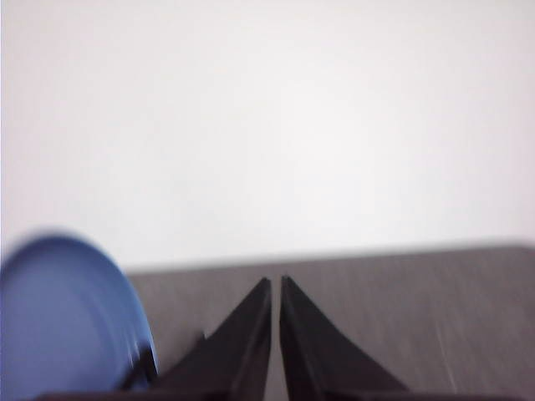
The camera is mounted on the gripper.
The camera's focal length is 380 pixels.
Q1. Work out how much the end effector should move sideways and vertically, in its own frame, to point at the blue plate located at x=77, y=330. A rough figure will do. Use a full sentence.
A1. The in-plane displacement from the gripper axis to the blue plate located at x=77, y=330 amounts to 18 centimeters left and 16 centimeters down.

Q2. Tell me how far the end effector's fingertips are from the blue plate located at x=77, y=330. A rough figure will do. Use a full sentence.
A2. Right now, the blue plate is 30 centimeters from the gripper tips.

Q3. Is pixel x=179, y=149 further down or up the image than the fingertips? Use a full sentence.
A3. Pixel x=179, y=149 is further up in the image.

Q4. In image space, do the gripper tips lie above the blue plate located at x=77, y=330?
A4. Yes.

